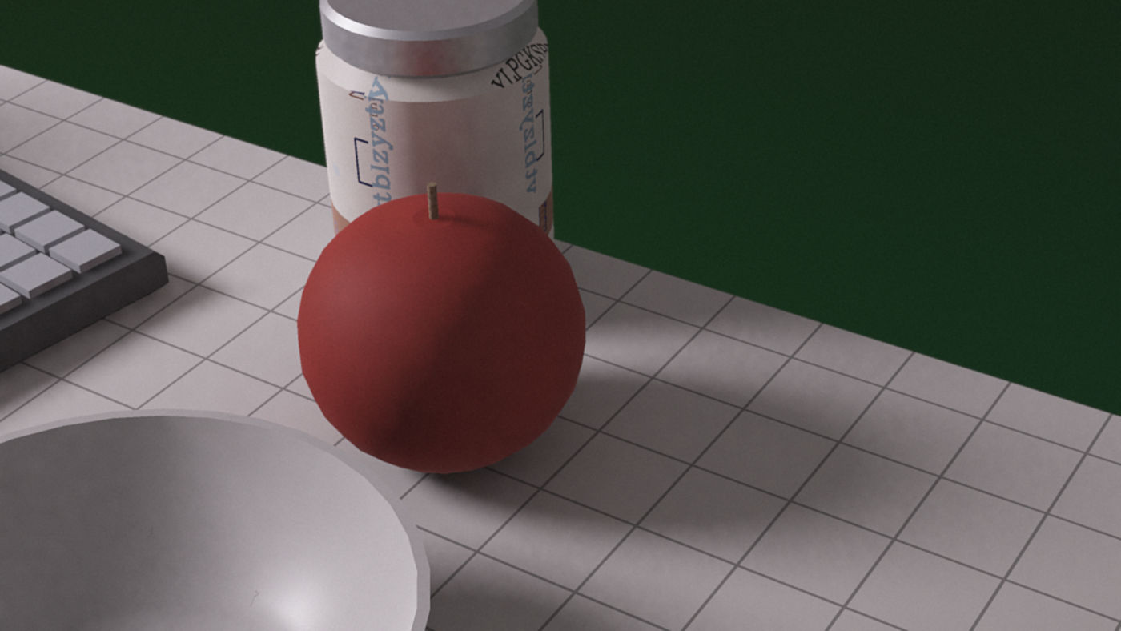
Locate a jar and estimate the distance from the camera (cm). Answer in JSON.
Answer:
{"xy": [435, 103], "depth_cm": 53.7}

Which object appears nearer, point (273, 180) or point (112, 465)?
point (112, 465)

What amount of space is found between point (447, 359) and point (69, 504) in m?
0.10

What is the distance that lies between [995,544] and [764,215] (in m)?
2.01

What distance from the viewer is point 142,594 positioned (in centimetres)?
47.2

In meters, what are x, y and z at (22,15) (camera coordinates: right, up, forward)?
(-0.889, 0.496, 3.074)

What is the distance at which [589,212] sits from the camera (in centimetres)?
249.7

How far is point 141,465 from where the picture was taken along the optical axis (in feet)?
1.57

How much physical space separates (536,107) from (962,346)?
1.73m

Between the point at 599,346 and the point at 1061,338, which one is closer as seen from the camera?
the point at 599,346

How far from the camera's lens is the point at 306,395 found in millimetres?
554

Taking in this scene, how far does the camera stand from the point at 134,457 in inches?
18.83

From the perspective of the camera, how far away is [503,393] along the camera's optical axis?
48.3 cm

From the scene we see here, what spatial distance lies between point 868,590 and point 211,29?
8.757 ft

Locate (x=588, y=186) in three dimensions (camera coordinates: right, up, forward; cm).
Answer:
(3.9, 17.8, 255.6)

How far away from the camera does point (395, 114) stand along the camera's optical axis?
540 mm

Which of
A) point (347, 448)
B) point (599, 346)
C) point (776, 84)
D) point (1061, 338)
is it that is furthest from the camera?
point (776, 84)

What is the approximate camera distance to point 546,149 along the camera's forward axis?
0.57 metres
